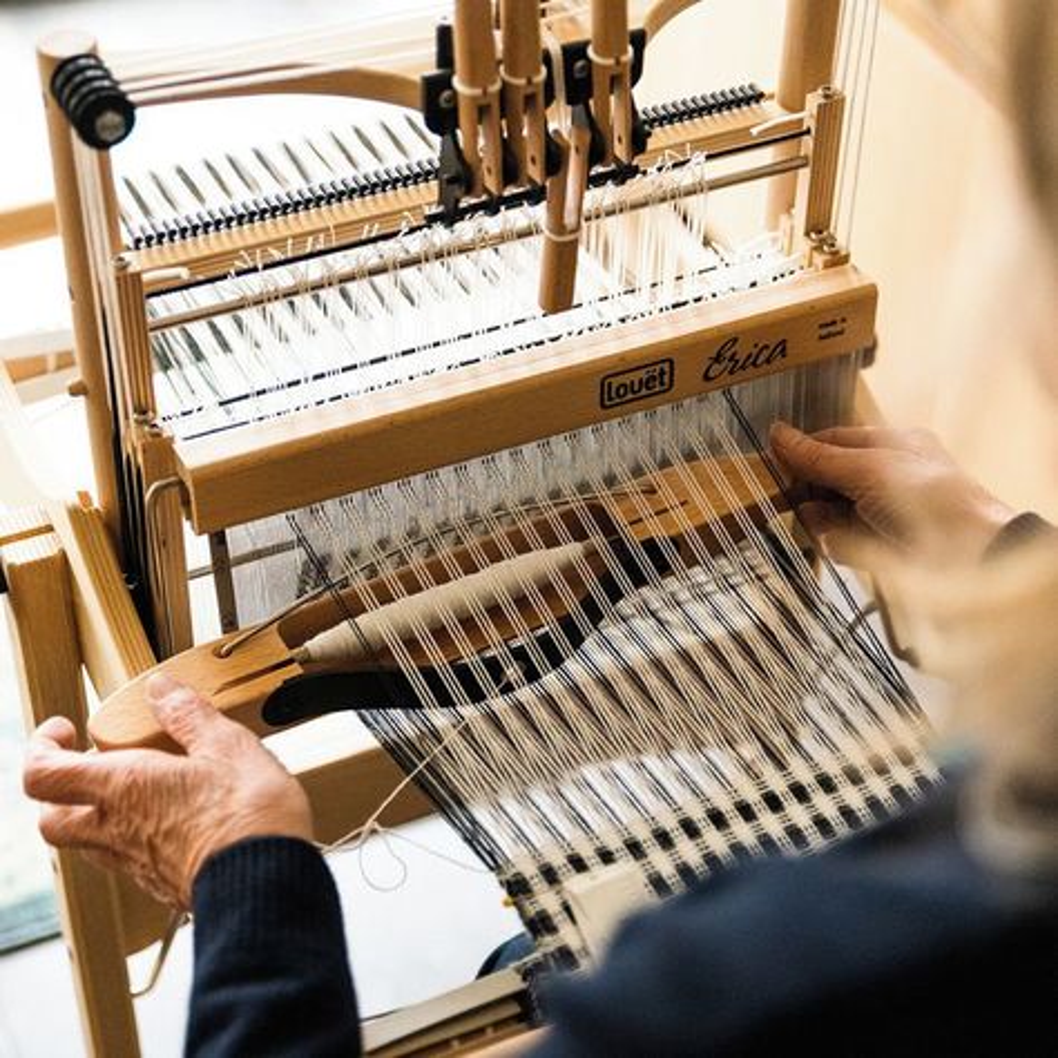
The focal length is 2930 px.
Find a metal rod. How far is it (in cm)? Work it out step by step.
Location: (456, 248)
Endpoints: (148, 324), (804, 159)
Apparent span = √((804 − 148)² + (324 − 159)²) = 676 px
True span ≈ 34.4 cm
Distance from the camera = focal length × true span ÷ apparent span = 2930 × 34.4 ÷ 676 = 149.1 cm
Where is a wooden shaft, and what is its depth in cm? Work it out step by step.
Location: (83, 280)
Endpoints: (52, 39), (114, 539)
Apparent span = √((114 − 52)² + (539 − 39)²) = 504 px
True span ≈ 24.0 cm
Distance from the camera = focal length × true span ÷ apparent span = 2930 × 24.0 ÷ 504 = 139.5 cm
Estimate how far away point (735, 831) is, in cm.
138.2
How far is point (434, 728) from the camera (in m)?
1.420
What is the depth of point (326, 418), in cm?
141.0
